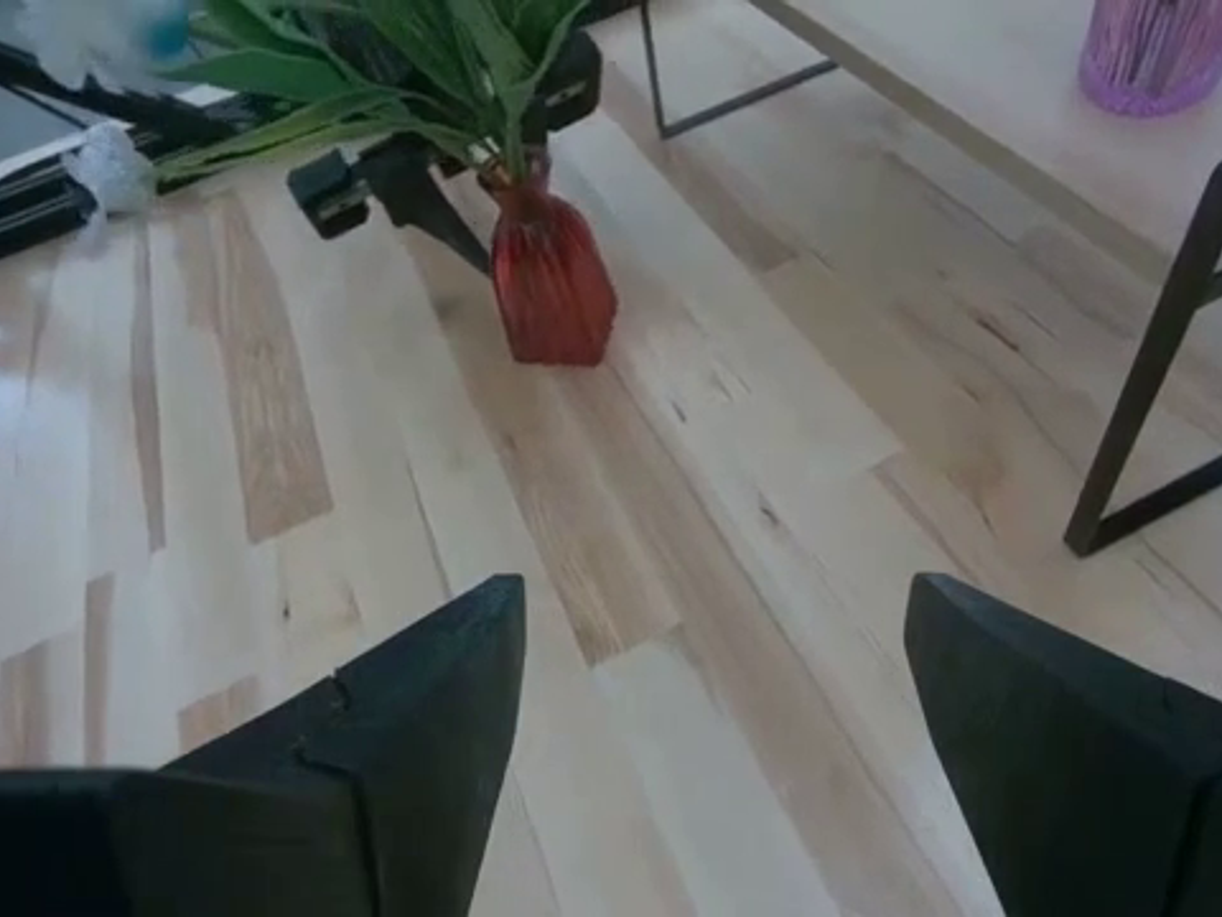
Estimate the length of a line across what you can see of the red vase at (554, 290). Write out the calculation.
Real size ≈ 10.1 cm
Opposite edges: (522, 180), (576, 366)
Size in pixels = √((576 − 522)² + (366 − 180)²) = 194 px
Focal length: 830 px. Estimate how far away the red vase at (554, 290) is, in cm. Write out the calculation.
Distance = focal length × real size / size in pixels = 830 × 10.1 / 194 = 43.2 cm
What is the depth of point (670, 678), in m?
0.340
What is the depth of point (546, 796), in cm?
31.9
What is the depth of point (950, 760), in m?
0.094
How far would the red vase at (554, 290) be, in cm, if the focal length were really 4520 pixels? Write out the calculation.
Distance = focal length × real size / size in pixels = 4520 × 10.1 / 194 = 235.3 cm
